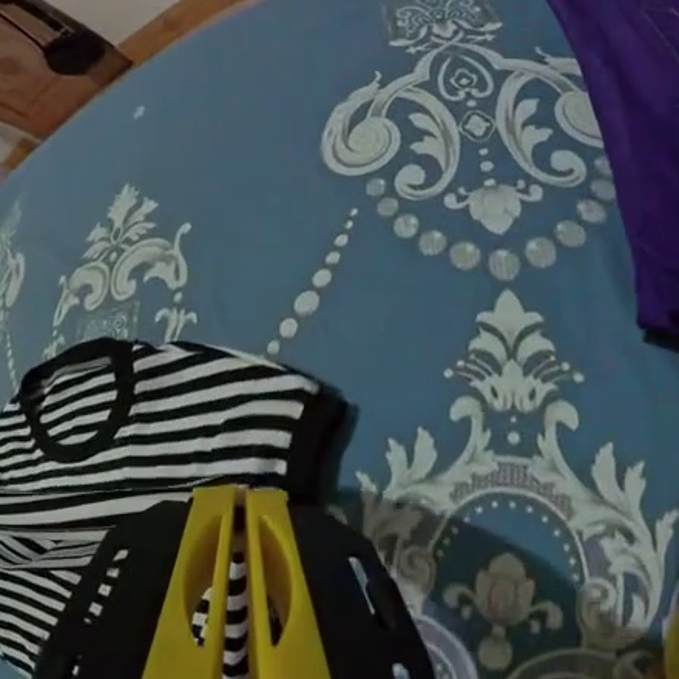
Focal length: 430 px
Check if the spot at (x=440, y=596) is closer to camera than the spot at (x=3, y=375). yes
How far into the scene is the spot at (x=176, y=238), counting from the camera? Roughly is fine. Approximately 47 centimetres.
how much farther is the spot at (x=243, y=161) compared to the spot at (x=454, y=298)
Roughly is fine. The spot at (x=243, y=161) sits 15 centimetres further back.
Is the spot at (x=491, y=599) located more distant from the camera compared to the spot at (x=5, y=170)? no
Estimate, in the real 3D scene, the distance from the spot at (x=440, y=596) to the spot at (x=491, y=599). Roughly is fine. Somewhere around 3 centimetres.
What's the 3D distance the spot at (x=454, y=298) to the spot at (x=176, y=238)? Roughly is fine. ~31 centimetres
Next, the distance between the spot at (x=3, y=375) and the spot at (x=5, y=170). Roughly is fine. Somewhere around 307 centimetres.
